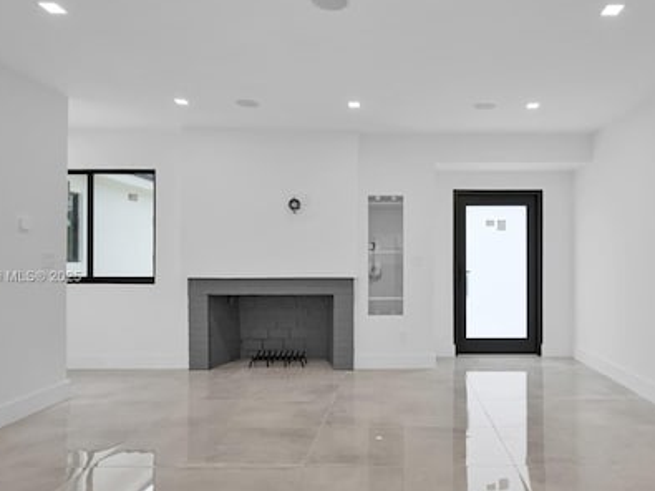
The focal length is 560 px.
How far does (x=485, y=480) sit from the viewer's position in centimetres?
281

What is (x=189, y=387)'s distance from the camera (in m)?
5.45

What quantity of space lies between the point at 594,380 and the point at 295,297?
3474mm

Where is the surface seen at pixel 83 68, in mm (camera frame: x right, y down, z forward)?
(-1761, -1286, 4487)

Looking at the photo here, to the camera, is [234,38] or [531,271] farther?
[531,271]

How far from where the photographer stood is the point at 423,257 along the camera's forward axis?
6.26 m

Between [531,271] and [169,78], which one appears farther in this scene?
[531,271]

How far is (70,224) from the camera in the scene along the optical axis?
672 centimetres

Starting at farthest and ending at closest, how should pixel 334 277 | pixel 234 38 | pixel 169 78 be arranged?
pixel 334 277 → pixel 169 78 → pixel 234 38

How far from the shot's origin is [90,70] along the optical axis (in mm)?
4522

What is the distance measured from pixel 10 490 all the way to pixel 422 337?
164 inches

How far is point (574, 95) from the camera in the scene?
4.62 m

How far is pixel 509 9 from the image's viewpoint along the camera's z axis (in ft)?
10.2

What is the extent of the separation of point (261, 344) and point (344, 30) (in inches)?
170

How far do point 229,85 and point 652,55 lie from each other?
3.17 m

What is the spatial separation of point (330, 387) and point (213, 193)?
2542 millimetres

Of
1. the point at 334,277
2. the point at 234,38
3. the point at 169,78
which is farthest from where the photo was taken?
the point at 334,277

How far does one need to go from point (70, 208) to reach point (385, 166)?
357 cm

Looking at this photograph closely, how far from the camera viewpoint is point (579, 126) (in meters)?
5.70

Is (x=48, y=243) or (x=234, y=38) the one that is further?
(x=48, y=243)

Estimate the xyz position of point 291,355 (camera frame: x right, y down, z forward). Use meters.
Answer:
(-0.41, 1.31, 6.71)

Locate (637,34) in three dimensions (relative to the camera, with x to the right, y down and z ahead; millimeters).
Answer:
(1912, -1305, 3326)

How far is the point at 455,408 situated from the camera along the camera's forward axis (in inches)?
170
